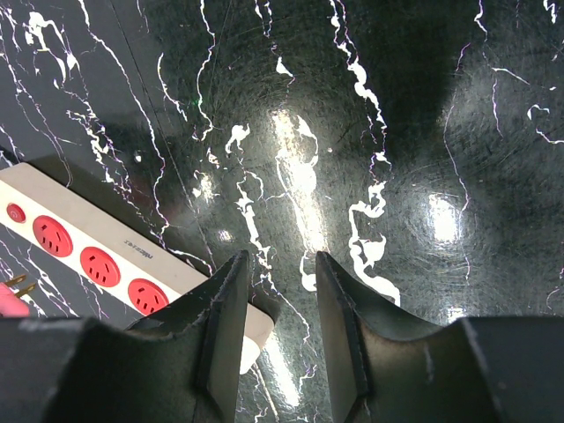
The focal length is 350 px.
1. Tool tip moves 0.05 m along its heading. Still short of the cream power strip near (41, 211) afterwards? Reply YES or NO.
YES
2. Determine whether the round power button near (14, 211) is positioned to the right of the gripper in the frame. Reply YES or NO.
NO
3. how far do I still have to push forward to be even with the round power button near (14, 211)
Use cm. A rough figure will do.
9 cm
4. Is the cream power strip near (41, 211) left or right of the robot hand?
Left
